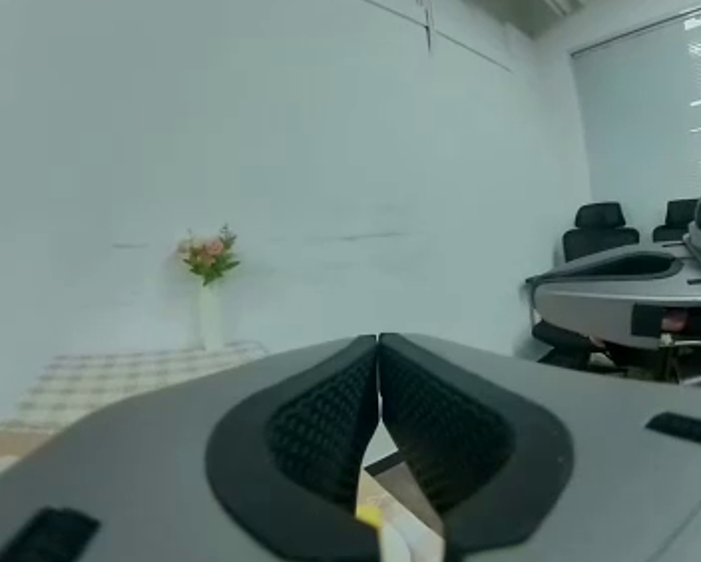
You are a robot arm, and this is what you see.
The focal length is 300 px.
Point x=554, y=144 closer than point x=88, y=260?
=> No
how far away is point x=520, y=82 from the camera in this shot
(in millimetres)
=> 1469 mm
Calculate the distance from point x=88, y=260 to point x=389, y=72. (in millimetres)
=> 1214 mm
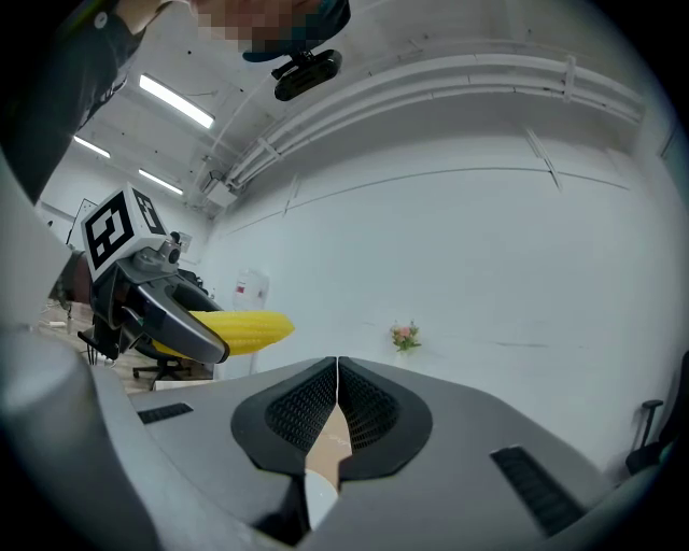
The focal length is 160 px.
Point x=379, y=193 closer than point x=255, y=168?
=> Yes
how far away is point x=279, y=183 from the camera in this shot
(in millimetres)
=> 2069 mm
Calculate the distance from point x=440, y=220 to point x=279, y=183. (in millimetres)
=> 2179 mm
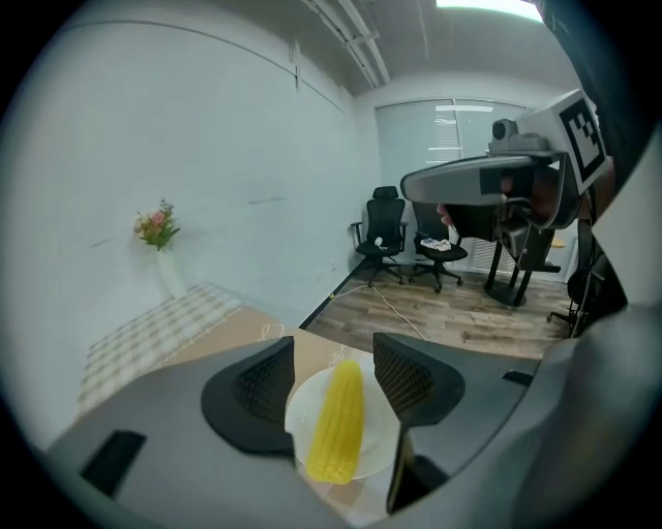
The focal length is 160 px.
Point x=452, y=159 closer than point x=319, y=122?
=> No
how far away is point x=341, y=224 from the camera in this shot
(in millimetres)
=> 1541 mm
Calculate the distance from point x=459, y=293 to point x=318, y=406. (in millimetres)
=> 1783 mm
